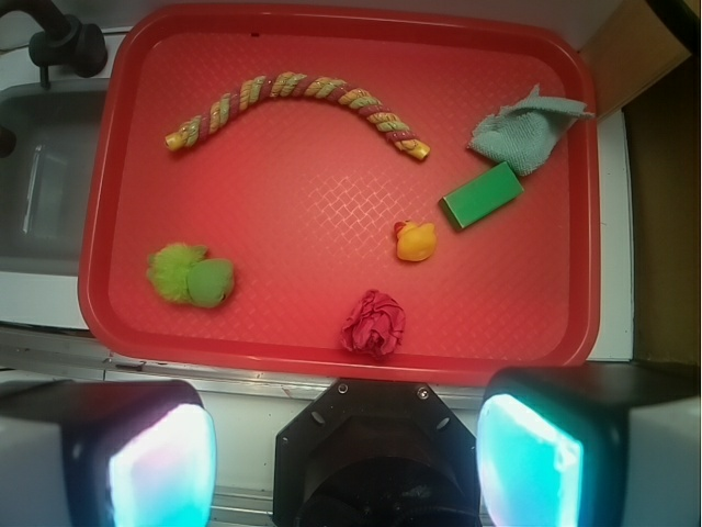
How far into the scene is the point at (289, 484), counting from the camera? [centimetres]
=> 26.3 centimetres.
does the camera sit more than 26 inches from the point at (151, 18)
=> Nope.
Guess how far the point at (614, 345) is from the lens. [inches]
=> 11.4 inches.
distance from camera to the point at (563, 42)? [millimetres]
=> 296 millimetres.
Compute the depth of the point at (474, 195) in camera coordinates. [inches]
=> 11.4 inches.
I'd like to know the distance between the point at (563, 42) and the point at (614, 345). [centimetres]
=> 26.7 centimetres.
